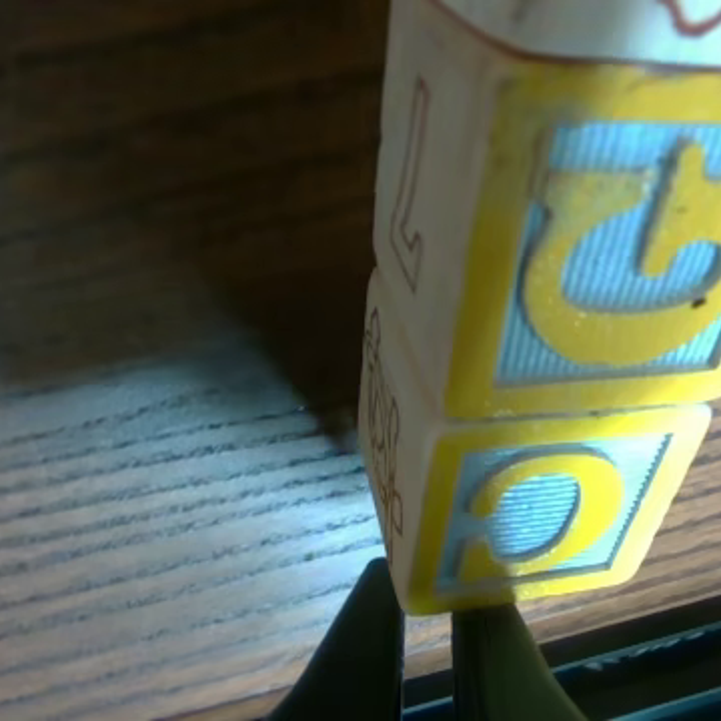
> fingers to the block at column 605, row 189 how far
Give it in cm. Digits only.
7.0
